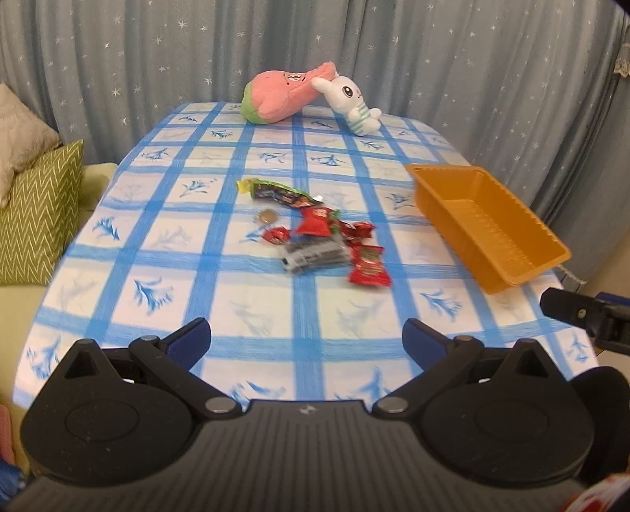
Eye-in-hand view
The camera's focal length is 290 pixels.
which is deeper the white rabbit plush located at x=354, y=104 or the empty orange plastic tray located at x=488, y=225
Format: JSON Answer: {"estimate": "white rabbit plush"}
How far does the point at x=267, y=106 sit from the point at x=246, y=217? In cm, please. Format: JSON Answer: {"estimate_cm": 32.0}
Compare the small round brown sweet located at x=268, y=216 with the pink plush located at x=284, y=97: which one is closer to the camera? Format: JSON Answer: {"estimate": "small round brown sweet"}
Measure the empty orange plastic tray located at x=488, y=225 to the white rabbit plush located at x=354, y=104, straight line. In cm, please. Format: JSON Answer: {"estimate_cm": 40.1}
please estimate depth for the grey-black packet located at x=315, y=256
In cm, please. Format: JSON Answer: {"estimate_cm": 35.0}
What's the distance from my viewpoint to the point at x=309, y=17? In cm, please. Format: JSON Answer: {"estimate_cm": 65.6}
